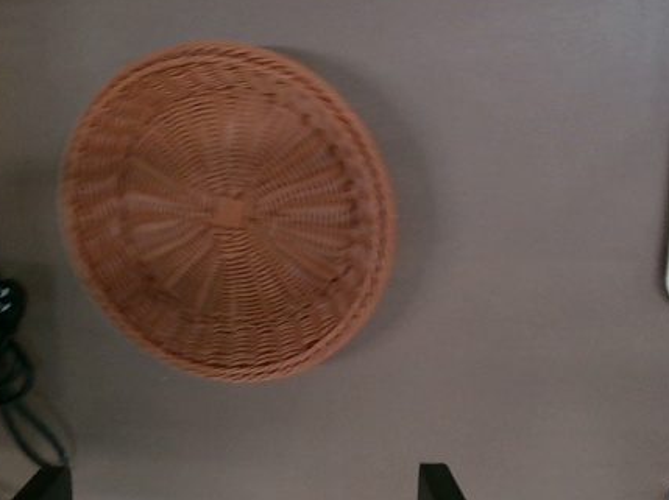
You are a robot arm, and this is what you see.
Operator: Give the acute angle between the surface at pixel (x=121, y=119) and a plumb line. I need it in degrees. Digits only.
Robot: 38
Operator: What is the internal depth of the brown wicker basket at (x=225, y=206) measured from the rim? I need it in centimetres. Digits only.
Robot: 4.4
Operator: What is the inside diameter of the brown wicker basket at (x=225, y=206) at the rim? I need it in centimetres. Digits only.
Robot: 27.3
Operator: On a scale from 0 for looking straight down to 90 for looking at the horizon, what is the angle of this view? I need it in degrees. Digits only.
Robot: 19
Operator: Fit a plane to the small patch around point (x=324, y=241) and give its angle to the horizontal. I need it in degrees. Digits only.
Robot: 5
